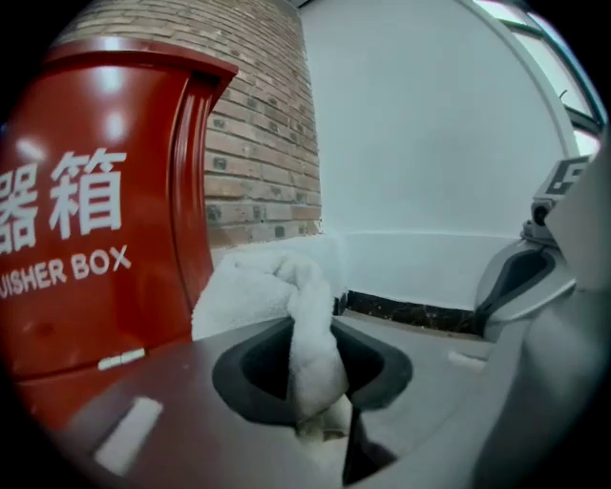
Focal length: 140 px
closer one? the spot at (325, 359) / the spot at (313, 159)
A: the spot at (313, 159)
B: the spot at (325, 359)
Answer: B: the spot at (325, 359)
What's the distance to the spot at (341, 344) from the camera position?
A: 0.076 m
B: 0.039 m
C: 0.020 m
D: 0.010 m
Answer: A: 0.076 m
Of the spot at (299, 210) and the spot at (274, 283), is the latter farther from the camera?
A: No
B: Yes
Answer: A: No
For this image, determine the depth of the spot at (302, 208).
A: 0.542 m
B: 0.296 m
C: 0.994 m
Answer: A: 0.542 m
